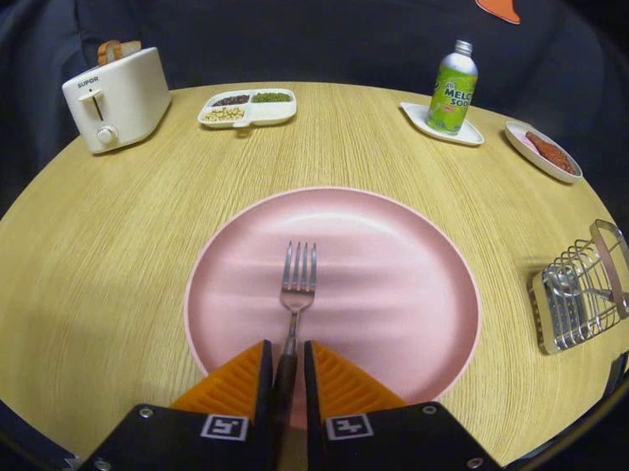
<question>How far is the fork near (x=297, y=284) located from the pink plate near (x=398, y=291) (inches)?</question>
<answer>3.0 in</answer>
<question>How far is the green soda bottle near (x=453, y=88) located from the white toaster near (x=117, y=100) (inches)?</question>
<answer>19.3 in</answer>
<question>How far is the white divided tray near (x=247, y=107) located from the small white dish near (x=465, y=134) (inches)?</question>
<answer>14.7 in</answer>
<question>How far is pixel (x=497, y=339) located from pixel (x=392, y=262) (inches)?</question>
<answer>4.7 in</answer>
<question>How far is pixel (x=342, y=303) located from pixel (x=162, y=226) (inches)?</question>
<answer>7.1 in</answer>
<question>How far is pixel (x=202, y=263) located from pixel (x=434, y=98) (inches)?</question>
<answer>17.0 in</answer>
